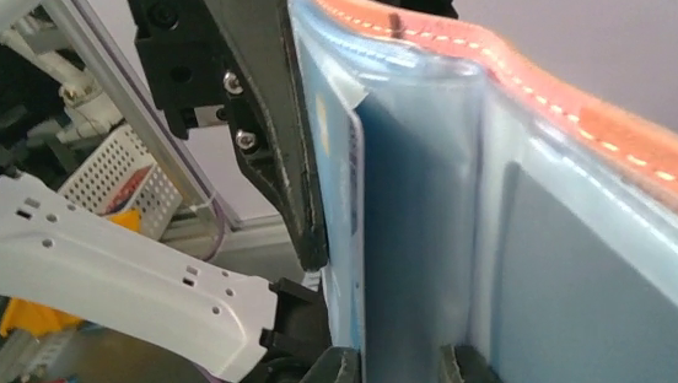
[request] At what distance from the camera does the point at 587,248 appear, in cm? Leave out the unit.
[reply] 7.2
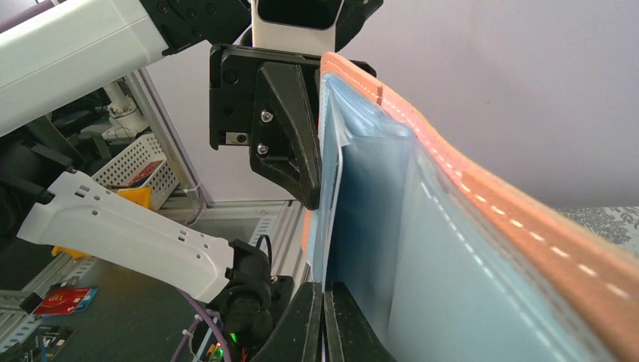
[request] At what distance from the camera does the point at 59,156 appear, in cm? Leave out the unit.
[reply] 30.1
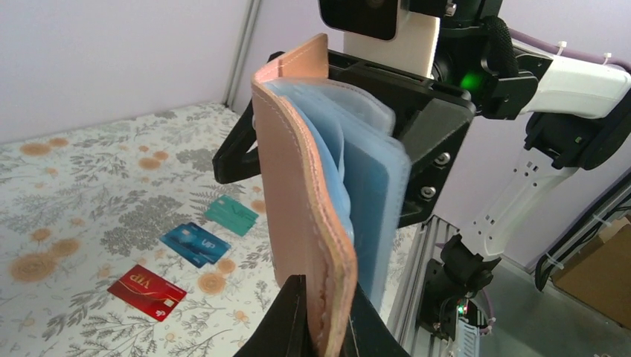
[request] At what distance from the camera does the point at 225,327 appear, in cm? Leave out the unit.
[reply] 43.2
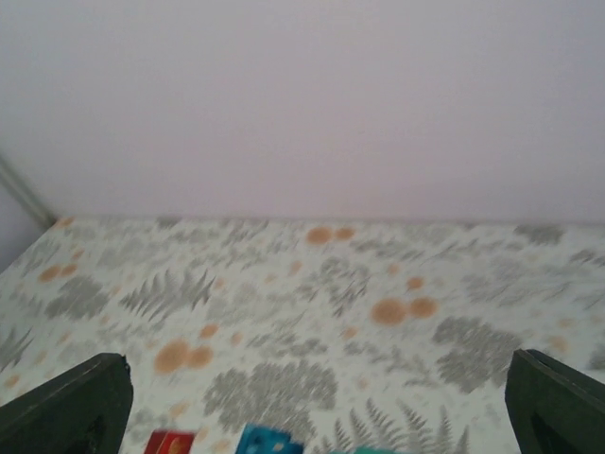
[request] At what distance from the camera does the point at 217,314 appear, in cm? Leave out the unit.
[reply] 55.3
